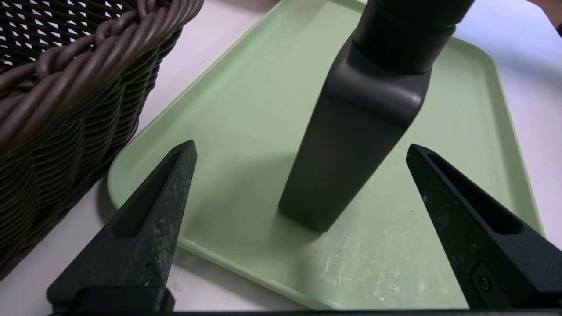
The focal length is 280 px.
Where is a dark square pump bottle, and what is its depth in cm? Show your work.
Pixel: (373, 92)
Edges: (325, 81), (410, 123)
Apparent size = sqrt((410 - 325)**2 + (123 - 81)**2) = 95 px
Real size ~ 3.2 cm
Depth = focal length * real size / apparent size = 280 * 3.2 / 95 = 9.4 cm
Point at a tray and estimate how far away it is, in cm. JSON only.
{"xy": [373, 264], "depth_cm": 16.3}
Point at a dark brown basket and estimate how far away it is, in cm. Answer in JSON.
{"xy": [84, 47], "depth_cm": 8.6}
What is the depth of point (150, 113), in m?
0.205
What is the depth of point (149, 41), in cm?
9.8
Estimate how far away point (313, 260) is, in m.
0.157
